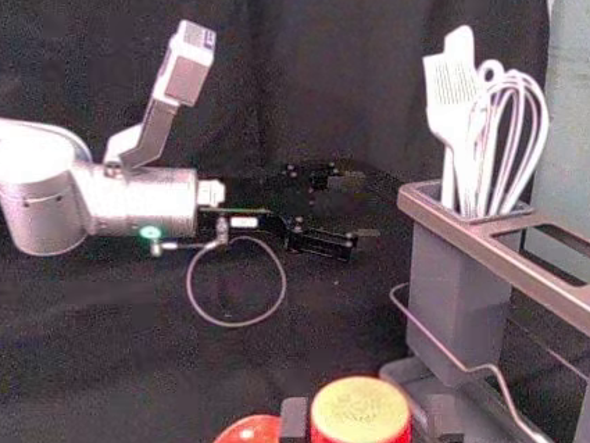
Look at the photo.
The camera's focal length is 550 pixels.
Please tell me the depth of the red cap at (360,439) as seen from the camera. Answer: 151 millimetres
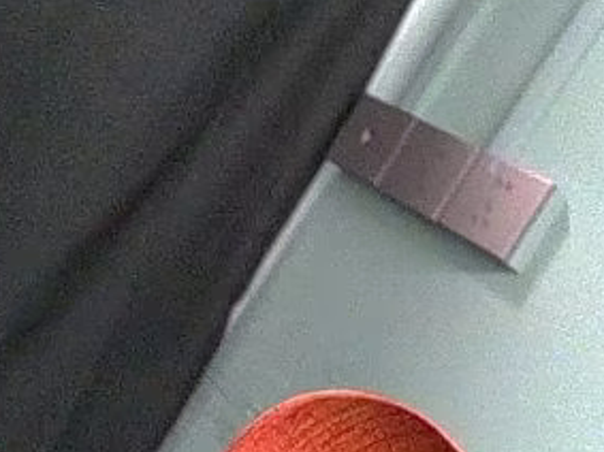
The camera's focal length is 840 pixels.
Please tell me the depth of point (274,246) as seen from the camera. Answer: 992 millimetres
